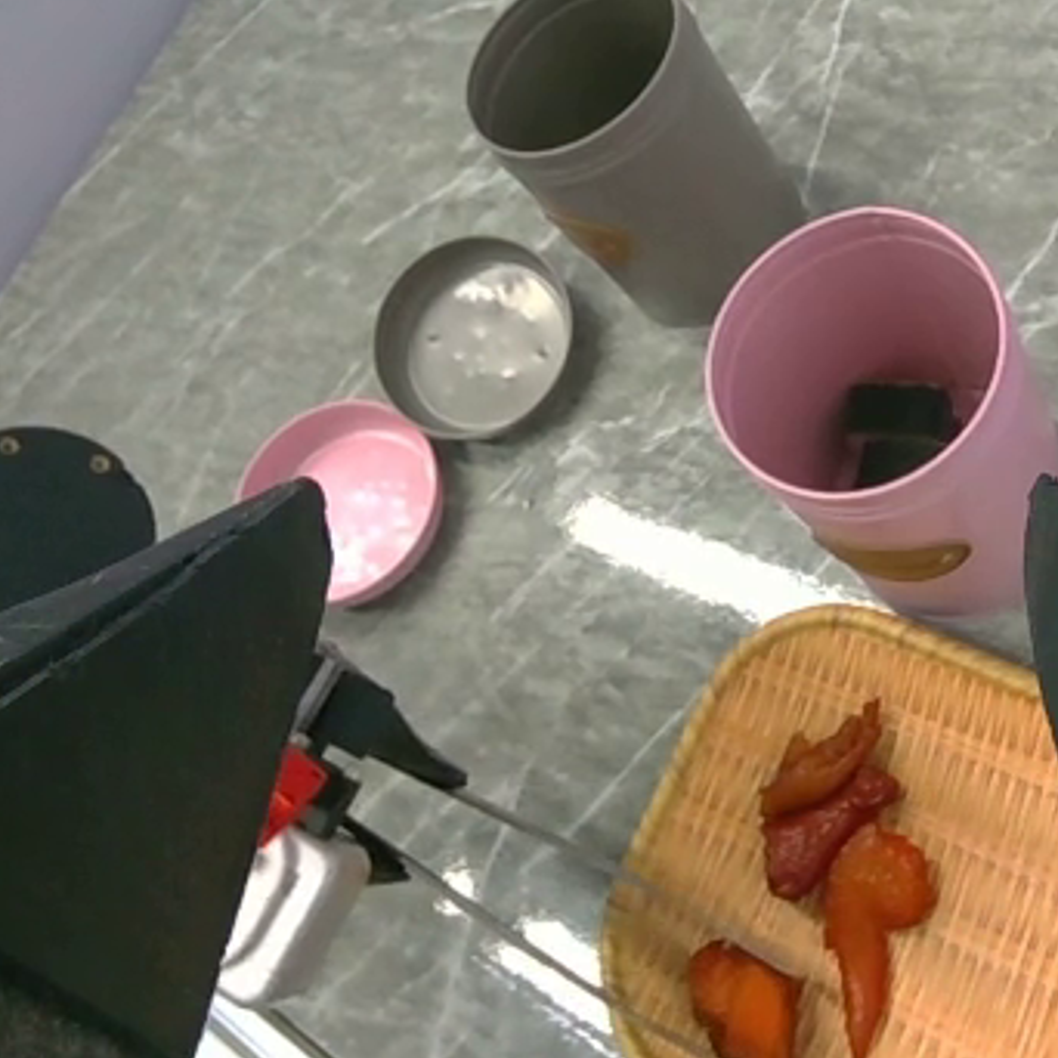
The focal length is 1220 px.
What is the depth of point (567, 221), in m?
0.550
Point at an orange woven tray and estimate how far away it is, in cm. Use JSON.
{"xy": [1000, 969], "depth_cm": 43.5}
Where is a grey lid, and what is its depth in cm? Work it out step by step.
Position in the image: (474, 329)
Edges: (403, 412), (545, 270)
Span in the image = √((545 − 403)² + (412 − 270)²) = 201 px
Real span ≈ 10.7 cm
Distance from the camera = focal length × real span / span in the image = 1220 × 10.7 / 201 = 64.9 cm
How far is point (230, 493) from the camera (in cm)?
70.1
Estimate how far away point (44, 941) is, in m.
0.088
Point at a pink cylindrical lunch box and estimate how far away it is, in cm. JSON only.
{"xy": [892, 397], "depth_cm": 51.0}
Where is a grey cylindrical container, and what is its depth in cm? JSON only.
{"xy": [620, 134], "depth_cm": 49.4}
